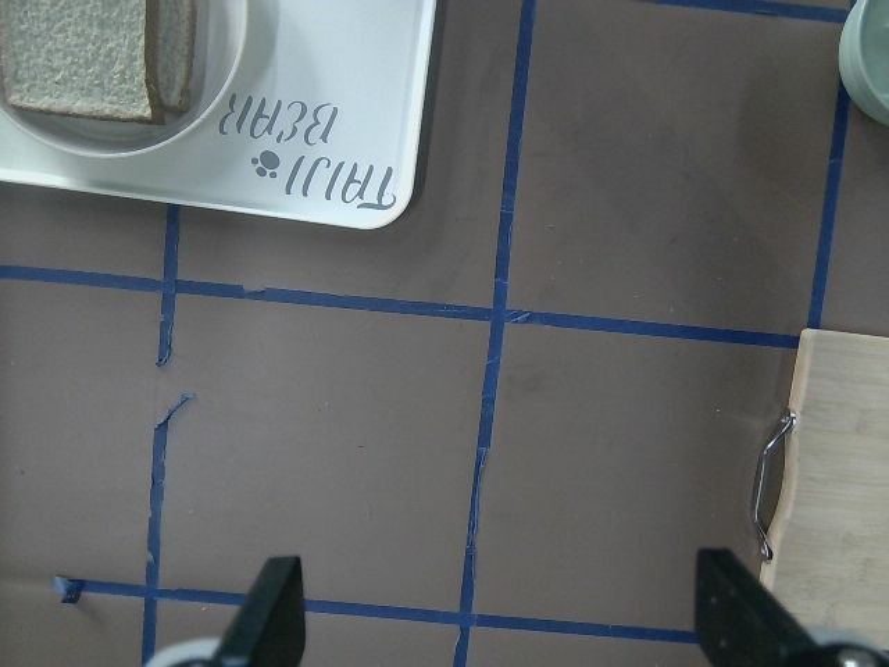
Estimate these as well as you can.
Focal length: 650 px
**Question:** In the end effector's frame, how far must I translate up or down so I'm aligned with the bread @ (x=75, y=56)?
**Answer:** Go 21.1 centimeters up.

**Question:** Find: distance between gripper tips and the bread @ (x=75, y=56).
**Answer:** The gap is 44.4 centimeters.

